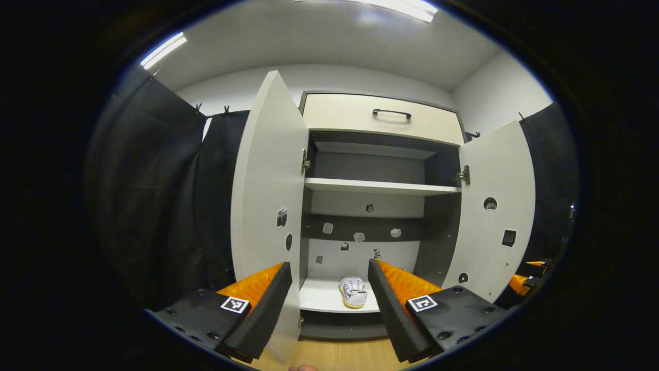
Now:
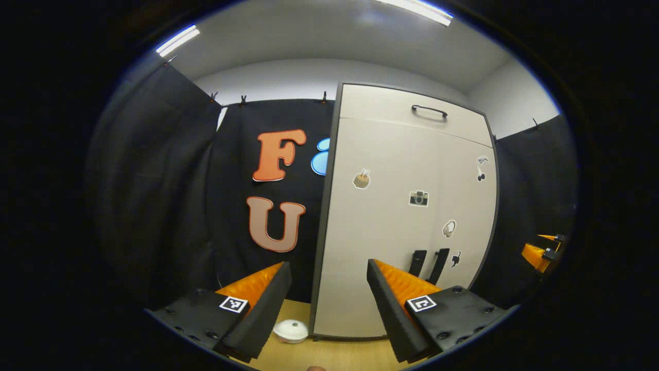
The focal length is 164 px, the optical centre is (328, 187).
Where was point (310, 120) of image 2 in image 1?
hidden
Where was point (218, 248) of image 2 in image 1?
[208, 254]
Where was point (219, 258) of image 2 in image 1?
[210, 264]
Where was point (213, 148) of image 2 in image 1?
[200, 158]
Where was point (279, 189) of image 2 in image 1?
hidden
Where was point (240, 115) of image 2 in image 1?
[224, 125]
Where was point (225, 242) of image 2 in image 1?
[214, 249]
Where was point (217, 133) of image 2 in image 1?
[202, 144]
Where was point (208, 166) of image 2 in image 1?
[196, 175]
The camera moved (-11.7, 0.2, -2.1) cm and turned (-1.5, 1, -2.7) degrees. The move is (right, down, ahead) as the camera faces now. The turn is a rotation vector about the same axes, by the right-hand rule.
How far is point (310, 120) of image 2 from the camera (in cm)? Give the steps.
Match in image 1: hidden, so can't triangulate
Depth by eye ≈ 88.9 cm
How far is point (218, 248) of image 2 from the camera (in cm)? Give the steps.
Match in image 1: (208, 254)
Lens distortion: too large to triangulate
Depth by eye ≈ 75.3 cm
